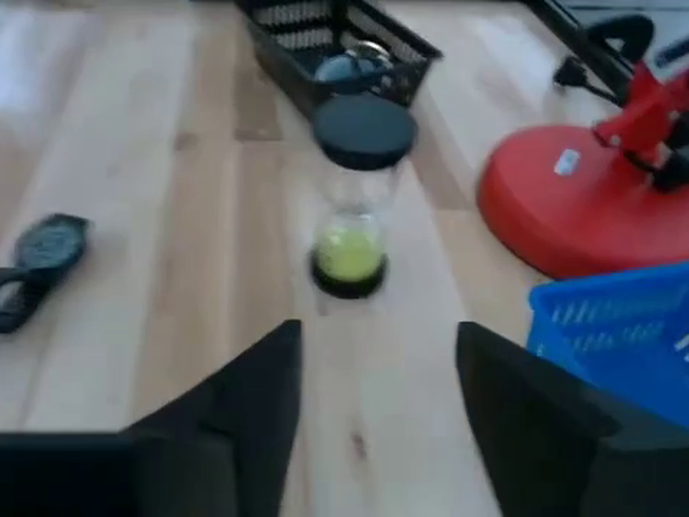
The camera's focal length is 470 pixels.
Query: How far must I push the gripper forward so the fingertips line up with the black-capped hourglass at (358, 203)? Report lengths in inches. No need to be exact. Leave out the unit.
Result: 5
